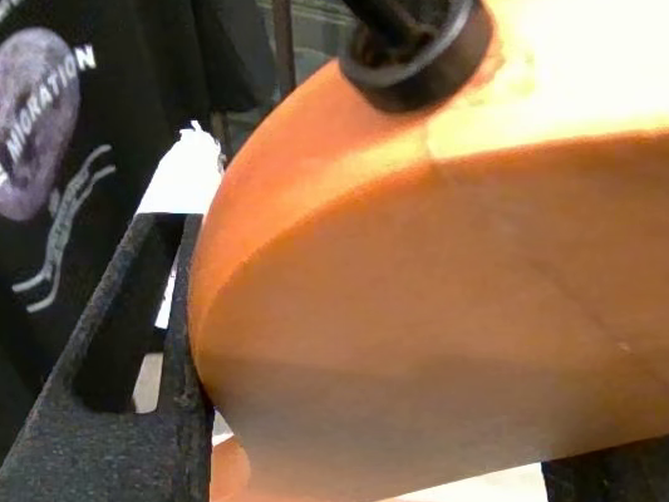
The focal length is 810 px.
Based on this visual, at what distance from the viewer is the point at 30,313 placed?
21.24 inches

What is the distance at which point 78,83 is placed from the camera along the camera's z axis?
20.09 inches

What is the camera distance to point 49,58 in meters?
0.482

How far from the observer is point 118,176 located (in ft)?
1.891

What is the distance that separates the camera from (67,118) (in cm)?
51.1

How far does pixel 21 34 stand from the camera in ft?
1.506

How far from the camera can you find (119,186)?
1.902 feet
